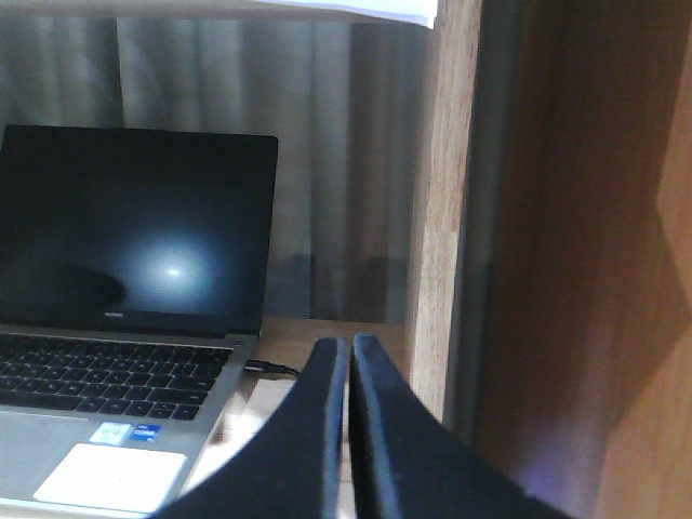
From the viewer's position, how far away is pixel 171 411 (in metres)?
0.41

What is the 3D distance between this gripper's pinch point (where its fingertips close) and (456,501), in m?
0.06

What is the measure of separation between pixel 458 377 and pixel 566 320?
29.0 cm

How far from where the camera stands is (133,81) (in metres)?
0.65

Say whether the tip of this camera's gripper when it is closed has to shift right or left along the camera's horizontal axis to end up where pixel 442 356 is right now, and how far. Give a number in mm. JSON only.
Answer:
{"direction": "right", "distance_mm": 51}

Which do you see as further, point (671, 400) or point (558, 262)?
point (558, 262)

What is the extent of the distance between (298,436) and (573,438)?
1.563 feet

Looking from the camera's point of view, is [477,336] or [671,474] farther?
[477,336]

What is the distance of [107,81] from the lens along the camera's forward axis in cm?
65.4

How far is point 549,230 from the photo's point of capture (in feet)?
1.84

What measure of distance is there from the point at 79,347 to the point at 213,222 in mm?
174

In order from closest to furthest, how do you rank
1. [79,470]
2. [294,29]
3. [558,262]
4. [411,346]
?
[411,346] → [79,470] → [558,262] → [294,29]

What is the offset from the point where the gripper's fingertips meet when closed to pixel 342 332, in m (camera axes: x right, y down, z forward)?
(-0.005, 0.071, 0.472)

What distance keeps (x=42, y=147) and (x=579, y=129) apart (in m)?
0.56

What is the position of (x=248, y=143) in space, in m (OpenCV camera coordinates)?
(-0.109, -0.109, 0.595)

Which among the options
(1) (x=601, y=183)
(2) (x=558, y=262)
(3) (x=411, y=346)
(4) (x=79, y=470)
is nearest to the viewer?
(3) (x=411, y=346)

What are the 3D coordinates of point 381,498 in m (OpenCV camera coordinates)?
(0.004, 0.031, 0.065)

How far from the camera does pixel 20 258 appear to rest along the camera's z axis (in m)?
0.57

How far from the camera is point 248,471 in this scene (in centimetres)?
6.8

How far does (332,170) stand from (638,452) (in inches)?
17.41

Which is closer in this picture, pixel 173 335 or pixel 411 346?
pixel 411 346

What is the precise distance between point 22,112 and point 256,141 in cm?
31.7

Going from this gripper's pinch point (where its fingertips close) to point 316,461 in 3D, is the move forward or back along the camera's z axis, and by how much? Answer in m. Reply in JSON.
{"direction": "back", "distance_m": 0.050}

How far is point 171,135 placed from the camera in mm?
599

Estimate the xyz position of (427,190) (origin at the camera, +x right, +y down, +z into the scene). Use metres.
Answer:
(0.040, -0.025, 0.266)

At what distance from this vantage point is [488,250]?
2.287 ft

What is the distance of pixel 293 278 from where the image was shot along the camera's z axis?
710mm
